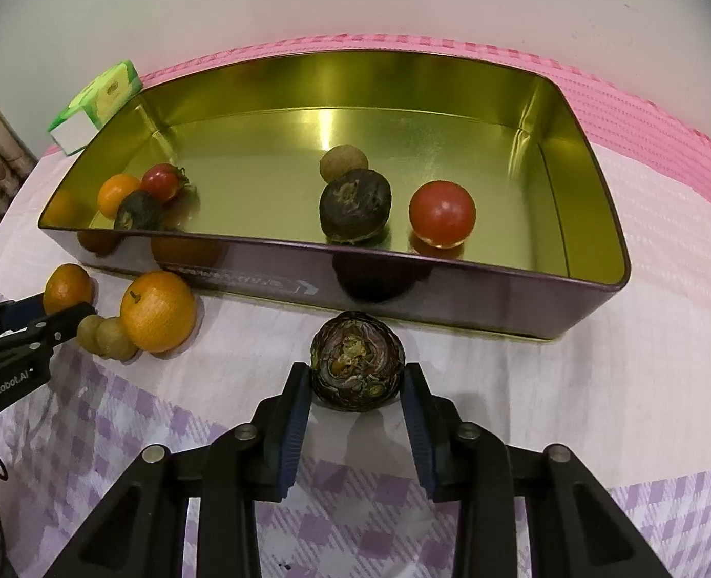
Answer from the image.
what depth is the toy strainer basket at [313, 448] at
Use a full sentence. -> The camera can't see the toy strainer basket from here.
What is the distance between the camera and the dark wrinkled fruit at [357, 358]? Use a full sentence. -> The dark wrinkled fruit at [357, 358] appears at a camera distance of 4.2 inches.
